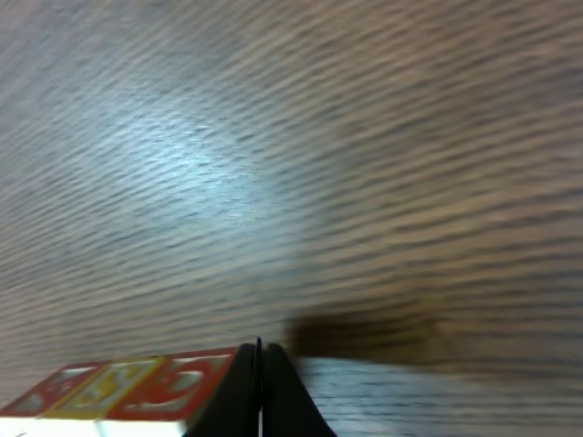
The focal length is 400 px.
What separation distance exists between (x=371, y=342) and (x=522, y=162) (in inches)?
1.92

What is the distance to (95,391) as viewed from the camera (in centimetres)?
11.3

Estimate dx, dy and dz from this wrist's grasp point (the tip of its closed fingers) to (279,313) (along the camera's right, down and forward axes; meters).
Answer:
(0.005, -0.011, 0.005)

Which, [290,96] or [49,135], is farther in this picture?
[49,135]

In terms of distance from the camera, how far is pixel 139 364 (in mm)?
122

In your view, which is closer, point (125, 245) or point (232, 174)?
point (232, 174)

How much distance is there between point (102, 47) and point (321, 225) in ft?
0.238

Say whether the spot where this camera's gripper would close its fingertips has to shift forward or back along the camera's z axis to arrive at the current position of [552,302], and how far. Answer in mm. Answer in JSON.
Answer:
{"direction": "back", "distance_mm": 19}

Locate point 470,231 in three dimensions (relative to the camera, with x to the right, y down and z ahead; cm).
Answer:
(3.4, 0.2, 7.7)

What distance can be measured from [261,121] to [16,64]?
0.278 feet

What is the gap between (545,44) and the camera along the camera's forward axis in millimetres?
65

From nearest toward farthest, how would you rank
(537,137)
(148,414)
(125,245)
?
(537,137), (148,414), (125,245)

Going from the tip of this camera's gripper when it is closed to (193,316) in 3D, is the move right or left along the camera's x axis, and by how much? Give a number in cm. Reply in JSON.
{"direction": "left", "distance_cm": 2.1}

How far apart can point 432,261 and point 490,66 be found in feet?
0.121

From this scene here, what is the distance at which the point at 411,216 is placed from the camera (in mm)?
80

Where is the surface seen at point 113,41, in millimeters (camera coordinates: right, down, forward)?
(-45, -45, 96)

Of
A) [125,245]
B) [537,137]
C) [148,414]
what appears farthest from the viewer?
[125,245]

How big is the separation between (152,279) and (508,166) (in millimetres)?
94

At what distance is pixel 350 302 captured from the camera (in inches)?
3.58

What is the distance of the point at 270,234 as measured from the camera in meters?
0.094

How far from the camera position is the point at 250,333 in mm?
105

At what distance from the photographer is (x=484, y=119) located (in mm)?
71

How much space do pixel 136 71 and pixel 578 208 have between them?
3.85 inches

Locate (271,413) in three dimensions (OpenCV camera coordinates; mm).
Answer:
(-3, 30, 61)

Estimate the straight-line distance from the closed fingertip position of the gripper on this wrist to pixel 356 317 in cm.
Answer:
2.6

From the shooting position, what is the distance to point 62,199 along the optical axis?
121mm

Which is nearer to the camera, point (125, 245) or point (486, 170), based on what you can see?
point (486, 170)
